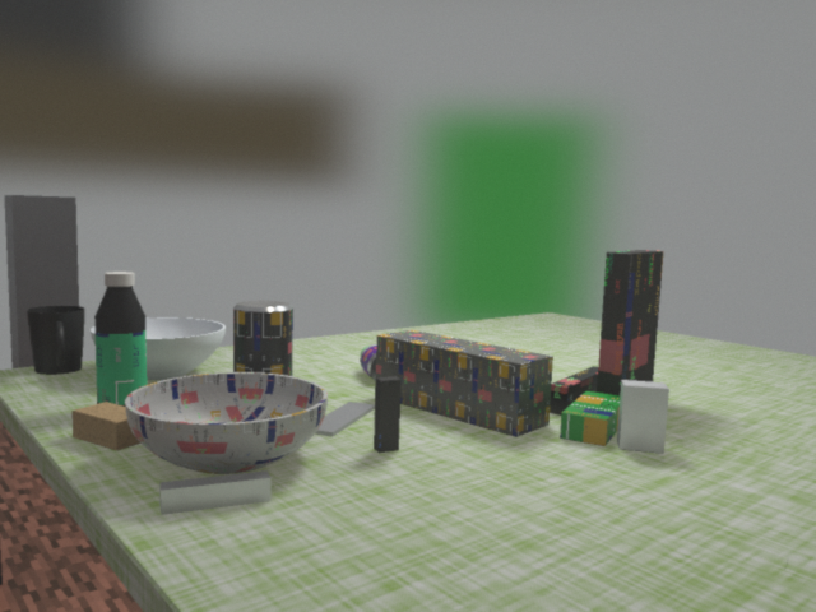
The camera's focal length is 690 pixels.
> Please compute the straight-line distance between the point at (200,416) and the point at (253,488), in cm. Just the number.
17.8
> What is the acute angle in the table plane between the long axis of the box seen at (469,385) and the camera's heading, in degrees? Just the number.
48
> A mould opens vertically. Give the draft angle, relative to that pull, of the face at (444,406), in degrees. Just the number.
0
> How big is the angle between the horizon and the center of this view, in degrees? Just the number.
8
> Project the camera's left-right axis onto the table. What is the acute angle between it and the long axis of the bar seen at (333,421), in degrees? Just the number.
70
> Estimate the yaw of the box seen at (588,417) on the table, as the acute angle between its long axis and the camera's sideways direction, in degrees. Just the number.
62
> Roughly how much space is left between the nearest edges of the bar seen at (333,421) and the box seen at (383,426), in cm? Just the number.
5.5
